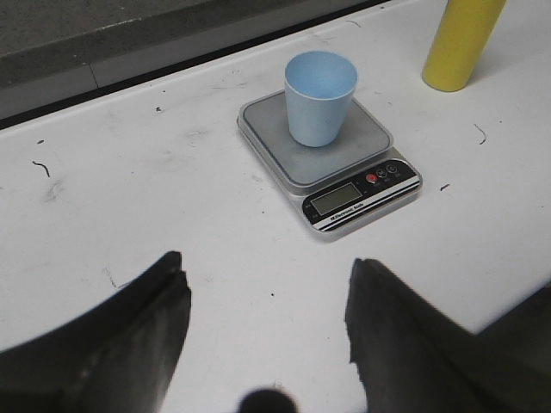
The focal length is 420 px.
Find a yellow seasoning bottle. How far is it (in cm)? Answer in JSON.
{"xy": [467, 23], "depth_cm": 51.2}
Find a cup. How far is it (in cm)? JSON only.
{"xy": [320, 77], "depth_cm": 46.4}
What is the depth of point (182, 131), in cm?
54.2
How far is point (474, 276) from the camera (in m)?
0.427
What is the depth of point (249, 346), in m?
0.382
